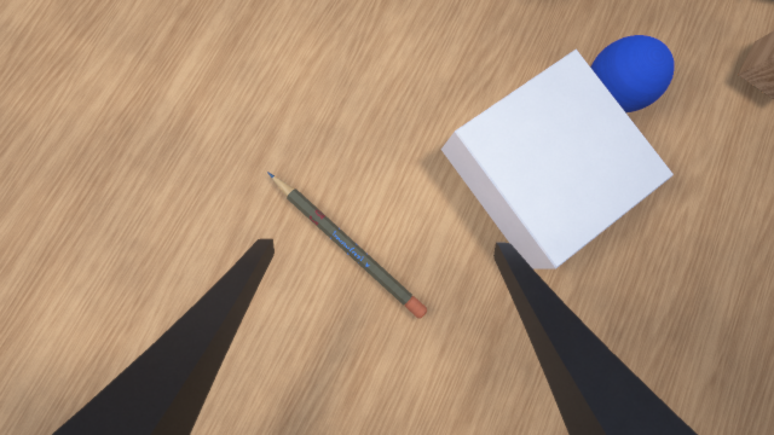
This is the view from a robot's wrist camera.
For the box at (555, 162), what's the left/right correction for the gripper?
90 mm to the right, roughly.
For the ball, what's the left/right correction for the gripper?
135 mm to the right, roughly.
For the pencil, what's the left/right correction for the gripper?
19 mm to the left, roughly.
